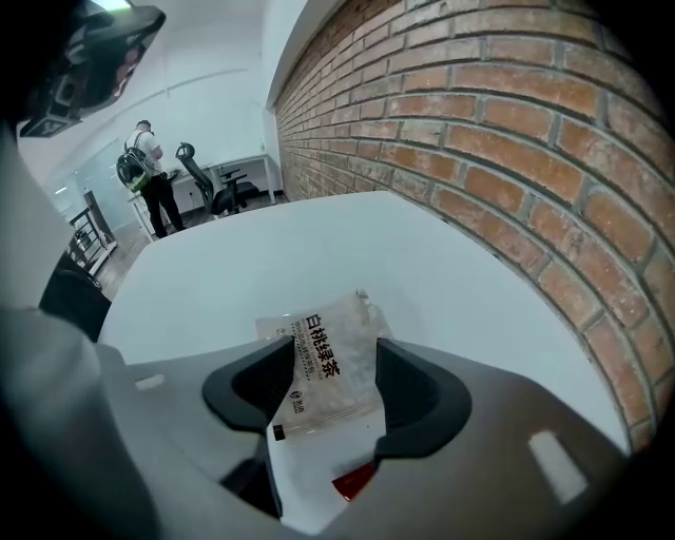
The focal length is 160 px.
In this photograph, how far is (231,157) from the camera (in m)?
1.809

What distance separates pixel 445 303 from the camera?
13.8cm

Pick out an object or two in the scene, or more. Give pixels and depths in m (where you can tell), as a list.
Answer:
- packets [328, 386]
- desk [263, 273]: 0.165 m

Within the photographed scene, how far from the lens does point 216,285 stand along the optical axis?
0.152 metres

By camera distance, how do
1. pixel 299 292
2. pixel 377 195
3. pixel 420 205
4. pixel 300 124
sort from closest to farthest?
pixel 299 292
pixel 420 205
pixel 377 195
pixel 300 124

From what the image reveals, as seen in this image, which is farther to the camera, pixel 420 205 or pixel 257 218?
pixel 420 205

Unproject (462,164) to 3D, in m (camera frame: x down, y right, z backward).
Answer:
(-0.168, 0.212, -0.198)

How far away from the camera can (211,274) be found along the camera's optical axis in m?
0.163

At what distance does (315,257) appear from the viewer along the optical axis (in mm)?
185

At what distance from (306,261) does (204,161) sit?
2814 millimetres

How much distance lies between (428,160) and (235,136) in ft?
8.689

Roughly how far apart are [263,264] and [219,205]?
165.6 centimetres

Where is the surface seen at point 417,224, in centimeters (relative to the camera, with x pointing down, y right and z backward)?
(-7.0, 14.2, -25.5)

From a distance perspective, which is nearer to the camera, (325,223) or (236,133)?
(325,223)

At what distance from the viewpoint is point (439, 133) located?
0.209 meters

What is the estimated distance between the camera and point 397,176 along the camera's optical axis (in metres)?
0.344

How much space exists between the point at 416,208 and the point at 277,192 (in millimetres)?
2649

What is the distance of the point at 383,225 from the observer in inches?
9.67
